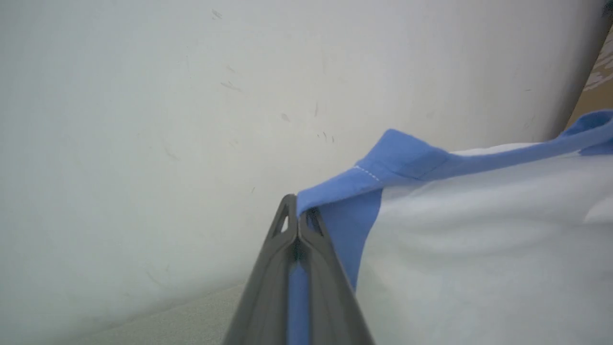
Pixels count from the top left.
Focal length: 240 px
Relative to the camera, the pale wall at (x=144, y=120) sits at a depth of 0.359 m.
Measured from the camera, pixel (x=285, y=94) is 0.402 m away.
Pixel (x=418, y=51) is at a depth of 0.436 m.
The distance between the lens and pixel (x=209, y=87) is 0.364 m.
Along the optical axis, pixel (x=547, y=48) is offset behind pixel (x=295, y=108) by 0.104 m.
